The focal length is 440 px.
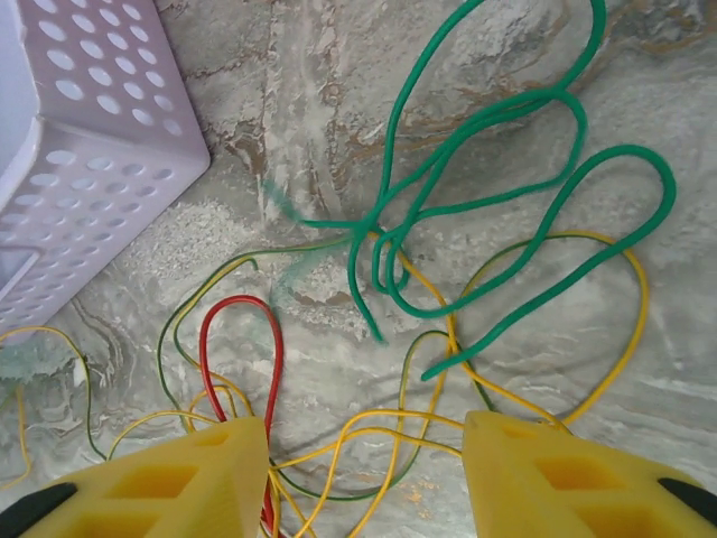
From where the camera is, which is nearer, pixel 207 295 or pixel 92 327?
pixel 207 295

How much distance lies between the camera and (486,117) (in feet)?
0.49

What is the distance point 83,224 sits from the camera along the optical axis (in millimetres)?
212

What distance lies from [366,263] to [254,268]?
0.200 ft

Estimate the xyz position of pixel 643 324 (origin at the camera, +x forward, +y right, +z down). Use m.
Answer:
(0.127, 0.083, 0.016)

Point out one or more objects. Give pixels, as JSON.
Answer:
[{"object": "green cable", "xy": [493, 112]}]

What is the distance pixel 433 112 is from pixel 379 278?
66 mm

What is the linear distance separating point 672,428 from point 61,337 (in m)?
0.35

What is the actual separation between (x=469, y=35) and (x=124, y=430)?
27.6cm

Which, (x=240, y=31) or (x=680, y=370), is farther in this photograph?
(x=240, y=31)

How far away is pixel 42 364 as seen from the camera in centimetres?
31.5

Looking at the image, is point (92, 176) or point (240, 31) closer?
point (92, 176)

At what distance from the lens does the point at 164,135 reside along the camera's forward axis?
0.20 m

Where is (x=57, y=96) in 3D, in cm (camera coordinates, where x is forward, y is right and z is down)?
(15.6, -10.9, -6.2)

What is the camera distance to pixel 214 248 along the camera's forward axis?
221mm

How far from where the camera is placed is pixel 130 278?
0.848 feet

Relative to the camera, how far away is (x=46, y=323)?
0.31m

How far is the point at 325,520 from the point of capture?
18.5 centimetres
